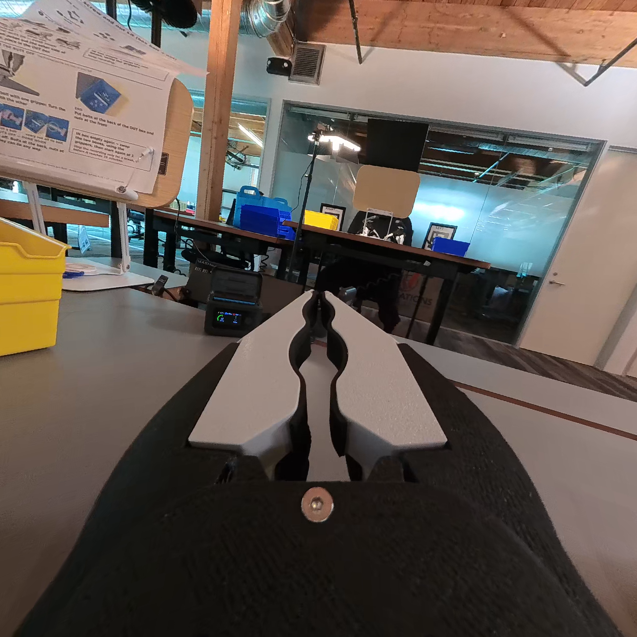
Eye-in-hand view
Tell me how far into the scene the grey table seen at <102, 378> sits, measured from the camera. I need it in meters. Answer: roughly 0.247 m
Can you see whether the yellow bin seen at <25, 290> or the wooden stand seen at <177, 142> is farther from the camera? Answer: the wooden stand
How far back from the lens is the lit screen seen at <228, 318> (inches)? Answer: roughly 14.8 in
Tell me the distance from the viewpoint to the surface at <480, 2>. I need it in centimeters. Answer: roughly 275.0 cm
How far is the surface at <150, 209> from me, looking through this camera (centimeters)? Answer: roughly 179.2 cm
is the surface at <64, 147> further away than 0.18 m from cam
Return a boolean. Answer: true
